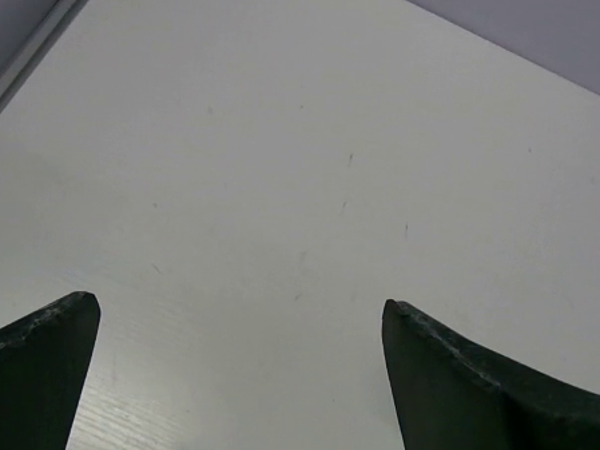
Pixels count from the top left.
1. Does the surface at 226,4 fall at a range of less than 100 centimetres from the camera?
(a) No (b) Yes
b
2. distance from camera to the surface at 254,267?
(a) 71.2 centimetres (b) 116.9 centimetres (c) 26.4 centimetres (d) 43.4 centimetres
d
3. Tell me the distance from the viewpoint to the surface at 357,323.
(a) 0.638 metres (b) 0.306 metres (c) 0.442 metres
c
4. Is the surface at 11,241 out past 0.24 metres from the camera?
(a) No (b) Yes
b
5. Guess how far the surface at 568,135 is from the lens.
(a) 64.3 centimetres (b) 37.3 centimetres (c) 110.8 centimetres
a
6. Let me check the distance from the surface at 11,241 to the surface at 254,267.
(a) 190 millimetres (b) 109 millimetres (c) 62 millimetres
a
